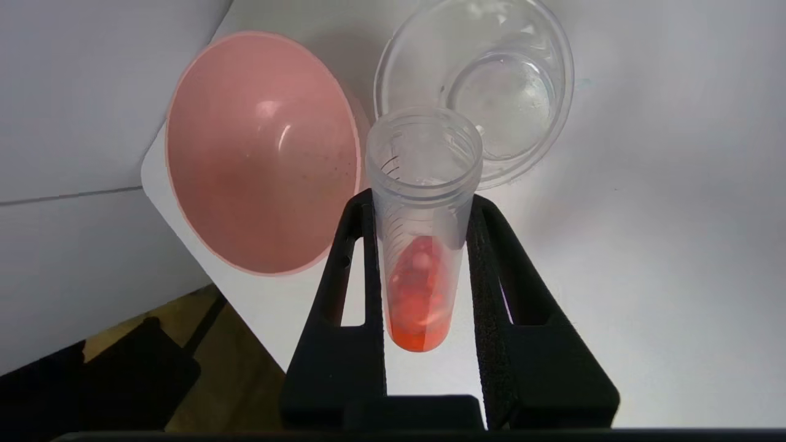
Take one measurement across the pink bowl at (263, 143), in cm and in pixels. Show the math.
Physical size ~ 14.7 cm
Opposite edges: (254, 32), (272, 274)
Apparent size = sqrt((272 - 254)**2 + (274 - 32)**2) = 243 px
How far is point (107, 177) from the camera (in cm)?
36.3
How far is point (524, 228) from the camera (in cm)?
26.4
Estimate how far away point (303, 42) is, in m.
0.30
